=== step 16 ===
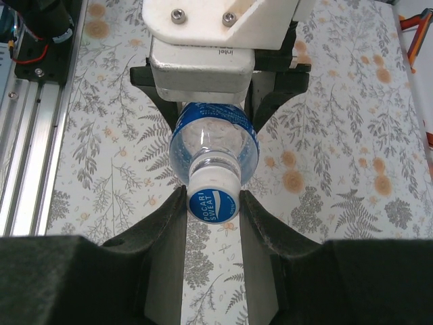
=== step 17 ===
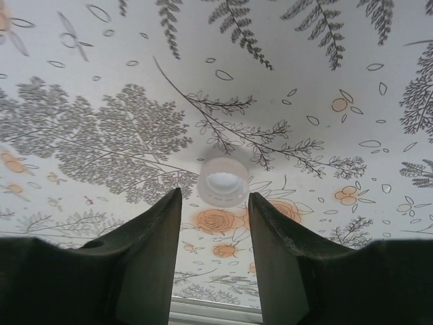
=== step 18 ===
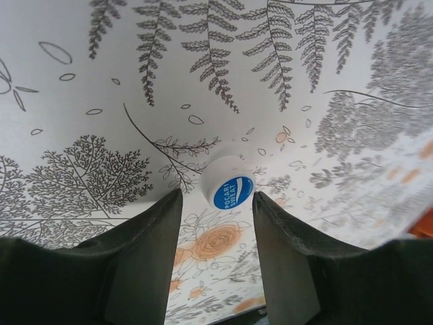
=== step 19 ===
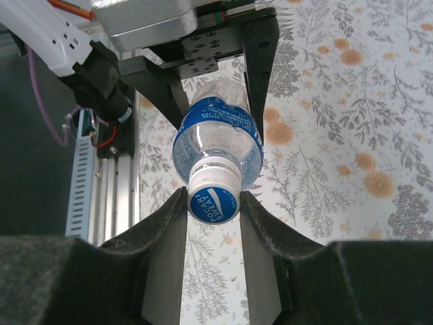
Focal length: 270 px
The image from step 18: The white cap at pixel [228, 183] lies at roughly 142mm from the camera.
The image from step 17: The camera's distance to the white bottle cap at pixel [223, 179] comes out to 162mm.
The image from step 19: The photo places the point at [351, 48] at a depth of 523mm.
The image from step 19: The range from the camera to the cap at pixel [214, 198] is 128mm.
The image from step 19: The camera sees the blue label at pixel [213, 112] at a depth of 178mm.
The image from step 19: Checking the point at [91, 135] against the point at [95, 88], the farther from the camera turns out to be the point at [91, 135].
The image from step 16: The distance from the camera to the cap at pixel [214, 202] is 136mm.
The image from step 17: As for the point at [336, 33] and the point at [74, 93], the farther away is the point at [74, 93].
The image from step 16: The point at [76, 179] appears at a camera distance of 388mm.
